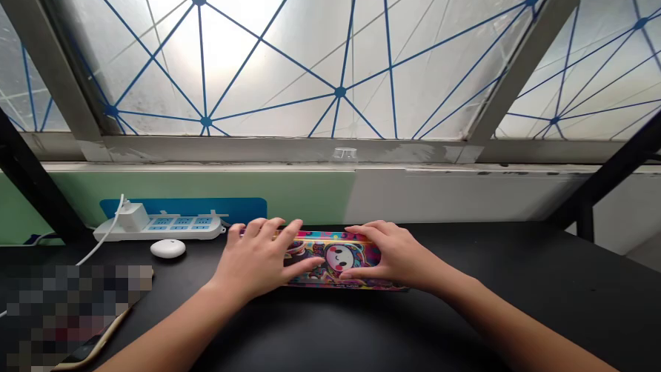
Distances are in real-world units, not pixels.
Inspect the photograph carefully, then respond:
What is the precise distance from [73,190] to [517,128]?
102.6 cm

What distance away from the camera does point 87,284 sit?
1.046ft

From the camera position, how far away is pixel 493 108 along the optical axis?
610mm

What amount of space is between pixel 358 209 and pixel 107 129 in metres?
0.57

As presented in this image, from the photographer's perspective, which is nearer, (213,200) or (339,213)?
(213,200)

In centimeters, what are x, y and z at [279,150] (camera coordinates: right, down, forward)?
(-11.3, -10.2, 51.7)

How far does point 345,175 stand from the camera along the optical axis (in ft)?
1.68

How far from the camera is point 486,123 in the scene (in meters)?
0.62

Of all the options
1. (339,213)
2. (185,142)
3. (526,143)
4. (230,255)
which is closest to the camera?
(230,255)

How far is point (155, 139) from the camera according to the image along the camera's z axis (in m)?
0.44

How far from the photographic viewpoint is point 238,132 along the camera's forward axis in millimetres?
480

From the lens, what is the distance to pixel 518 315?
267 millimetres

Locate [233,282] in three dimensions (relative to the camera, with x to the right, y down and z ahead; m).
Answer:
(-0.109, 0.146, 0.233)

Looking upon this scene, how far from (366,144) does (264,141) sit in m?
0.23

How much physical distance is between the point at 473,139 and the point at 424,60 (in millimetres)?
254

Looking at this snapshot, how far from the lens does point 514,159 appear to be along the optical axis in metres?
0.74

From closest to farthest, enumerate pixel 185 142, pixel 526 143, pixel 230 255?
pixel 230 255 → pixel 185 142 → pixel 526 143

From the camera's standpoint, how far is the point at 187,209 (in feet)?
1.50

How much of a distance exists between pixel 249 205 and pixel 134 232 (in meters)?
0.23

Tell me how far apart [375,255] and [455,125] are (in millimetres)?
451

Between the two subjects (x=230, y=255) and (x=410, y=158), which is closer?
(x=230, y=255)

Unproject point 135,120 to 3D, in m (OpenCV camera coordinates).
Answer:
(-0.377, -0.171, 0.414)
